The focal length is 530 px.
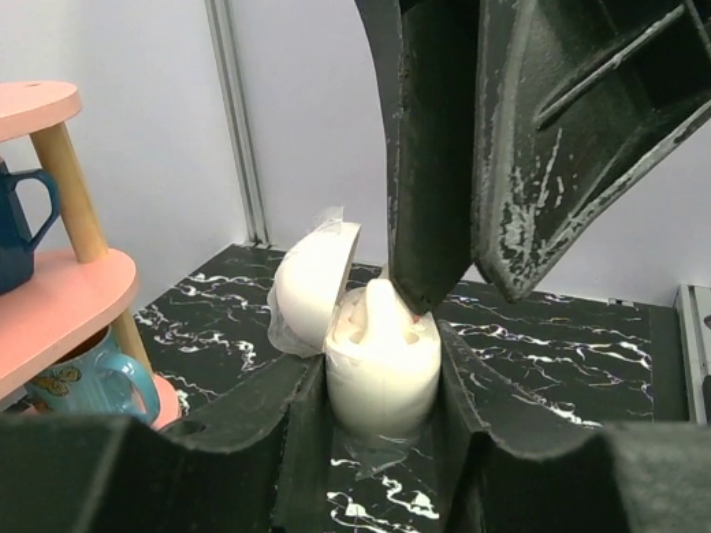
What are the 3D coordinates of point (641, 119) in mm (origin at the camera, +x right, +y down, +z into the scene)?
(70, -36, 125)

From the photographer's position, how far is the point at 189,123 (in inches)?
33.62

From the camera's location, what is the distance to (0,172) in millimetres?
463

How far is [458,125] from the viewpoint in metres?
0.134

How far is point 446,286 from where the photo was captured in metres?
0.125

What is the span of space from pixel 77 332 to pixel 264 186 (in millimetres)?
588

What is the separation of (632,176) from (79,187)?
51.0 centimetres

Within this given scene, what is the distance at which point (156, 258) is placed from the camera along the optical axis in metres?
0.842

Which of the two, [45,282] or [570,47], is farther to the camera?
[45,282]

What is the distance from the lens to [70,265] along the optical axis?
535mm

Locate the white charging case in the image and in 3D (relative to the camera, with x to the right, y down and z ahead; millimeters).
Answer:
(382, 376), at (5, 20, 99)

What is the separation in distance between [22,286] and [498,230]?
0.527 meters

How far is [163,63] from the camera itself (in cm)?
78.7

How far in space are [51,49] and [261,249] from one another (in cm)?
44.0

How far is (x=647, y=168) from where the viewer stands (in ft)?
0.375

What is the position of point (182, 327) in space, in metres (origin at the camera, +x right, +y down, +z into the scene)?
(-0.245, 0.086, 0.773)

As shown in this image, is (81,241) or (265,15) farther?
(265,15)

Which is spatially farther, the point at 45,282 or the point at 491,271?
the point at 45,282
